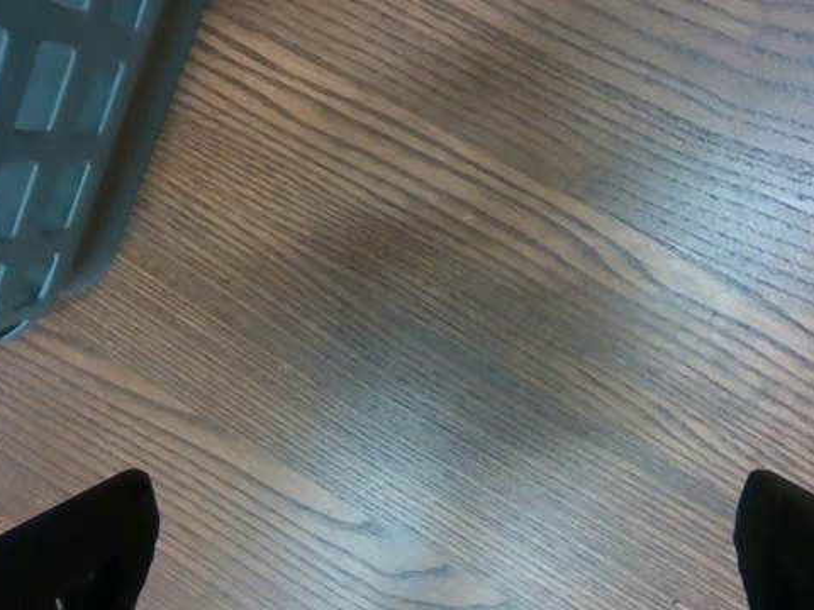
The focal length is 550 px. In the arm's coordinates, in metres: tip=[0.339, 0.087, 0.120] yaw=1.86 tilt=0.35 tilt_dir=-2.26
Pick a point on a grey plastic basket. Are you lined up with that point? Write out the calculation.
Grey plastic basket: at (60, 102)
Where the gripper would land: (501, 339)
Gap right in the picture ~ -0.128 m
Gap up in the picture ~ 0.082 m
Picture right, in the arm's axes = (cos(yaw), sin(yaw)) = (cos(1.86), sin(1.86)) = (-0.285, 0.958)
Picture up, in the arm's axes = (-sin(yaw), cos(yaw)) = (-0.958, -0.285)
Move = gap right * picture right + gap up * picture up = -0.128 * (-0.285, 0.958) + 0.082 * (-0.958, -0.285) = (-0.042, -0.146) m
Target = tip + move = (0.339, 0.087) + (-0.042, -0.146) = (0.297, -0.059) m
Length of the move = sqrt((-0.042)**2 + (-0.146)**2) = 0.152 m
Lined up (within 0.02 m)? 0.152 >= 0.02, so no
